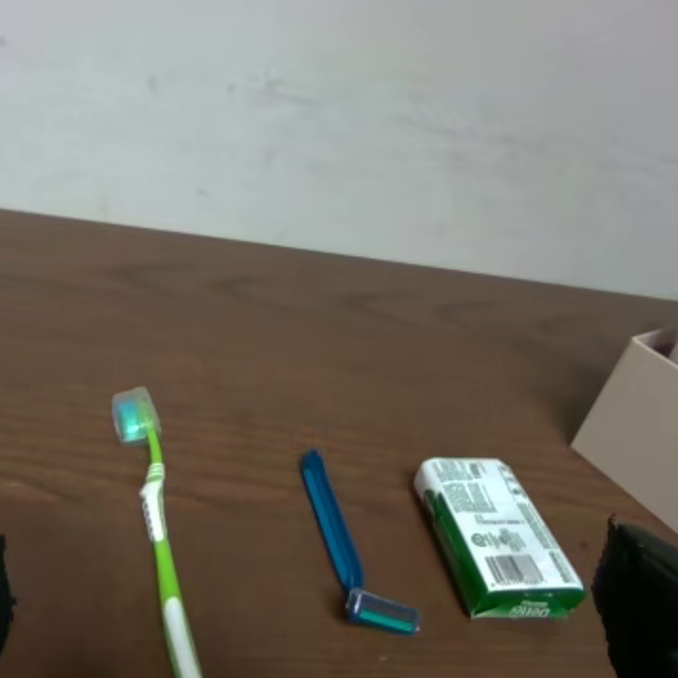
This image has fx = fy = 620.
- Seen through the front of a slide of this image, which side holds the small green box at column 508, row 563, left or right?
- right
- Which half of the picture (left or right) would you mask so that the small green box at column 508, row 563 disappears?
- right
